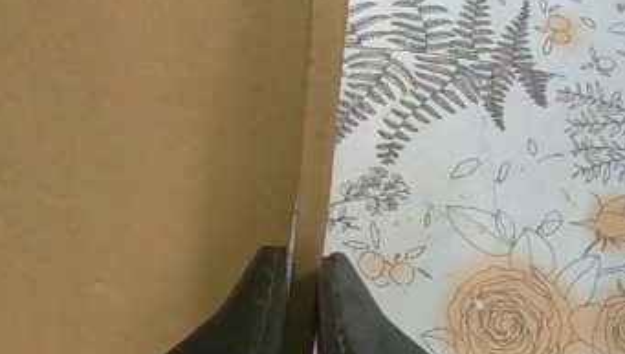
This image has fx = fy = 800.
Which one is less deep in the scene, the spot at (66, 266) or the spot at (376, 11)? The spot at (66, 266)
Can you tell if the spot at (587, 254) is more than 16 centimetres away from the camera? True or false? True
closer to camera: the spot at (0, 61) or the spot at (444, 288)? The spot at (0, 61)
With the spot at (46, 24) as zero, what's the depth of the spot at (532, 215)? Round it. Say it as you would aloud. Twelve centimetres
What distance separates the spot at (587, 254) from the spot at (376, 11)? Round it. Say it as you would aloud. Twelve centimetres
